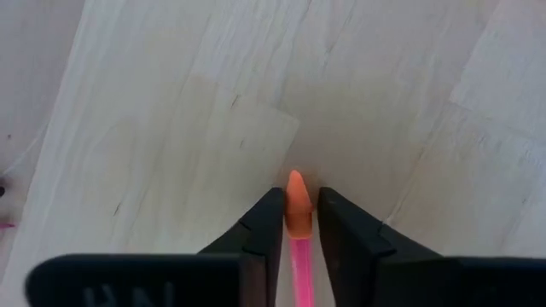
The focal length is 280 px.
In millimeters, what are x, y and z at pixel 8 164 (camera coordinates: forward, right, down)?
(112, -110, 3)

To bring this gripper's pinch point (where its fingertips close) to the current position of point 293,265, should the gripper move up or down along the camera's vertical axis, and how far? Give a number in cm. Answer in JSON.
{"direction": "down", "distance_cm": 2.4}

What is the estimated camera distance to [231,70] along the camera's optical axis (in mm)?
102

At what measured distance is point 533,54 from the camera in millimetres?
95

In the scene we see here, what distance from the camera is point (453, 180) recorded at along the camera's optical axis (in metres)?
0.103

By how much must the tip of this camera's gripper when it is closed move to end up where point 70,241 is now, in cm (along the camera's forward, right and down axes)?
(0.6, -9.7, 1.7)

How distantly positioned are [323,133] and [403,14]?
5.0 cm

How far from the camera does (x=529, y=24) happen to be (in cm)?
9.4

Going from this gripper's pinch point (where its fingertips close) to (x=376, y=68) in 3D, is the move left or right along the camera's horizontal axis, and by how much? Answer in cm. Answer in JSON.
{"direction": "right", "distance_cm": 2.6}

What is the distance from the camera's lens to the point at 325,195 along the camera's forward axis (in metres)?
0.097

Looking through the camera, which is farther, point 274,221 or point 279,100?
point 279,100

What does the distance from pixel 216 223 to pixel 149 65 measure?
0.216ft

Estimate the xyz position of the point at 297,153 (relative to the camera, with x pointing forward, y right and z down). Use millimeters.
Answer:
(105, 8, -1)

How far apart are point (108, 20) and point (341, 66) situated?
3.46 inches

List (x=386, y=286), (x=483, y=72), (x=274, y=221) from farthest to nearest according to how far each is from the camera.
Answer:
(x=483, y=72)
(x=274, y=221)
(x=386, y=286)

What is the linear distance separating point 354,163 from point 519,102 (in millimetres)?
62

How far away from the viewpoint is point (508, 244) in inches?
4.16

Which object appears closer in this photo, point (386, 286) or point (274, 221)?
point (386, 286)

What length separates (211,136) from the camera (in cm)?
10.6

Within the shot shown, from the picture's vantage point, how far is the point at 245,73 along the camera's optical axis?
10.2 centimetres

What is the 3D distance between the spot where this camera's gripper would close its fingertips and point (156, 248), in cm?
6.3

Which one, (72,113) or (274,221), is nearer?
(274,221)

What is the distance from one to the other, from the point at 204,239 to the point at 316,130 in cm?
6.3

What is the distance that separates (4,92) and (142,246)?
0.081 m

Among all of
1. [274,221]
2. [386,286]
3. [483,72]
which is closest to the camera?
[386,286]

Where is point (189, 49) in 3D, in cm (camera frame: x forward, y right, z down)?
(10.2, -3.2, -3.9)

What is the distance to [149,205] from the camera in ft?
0.366
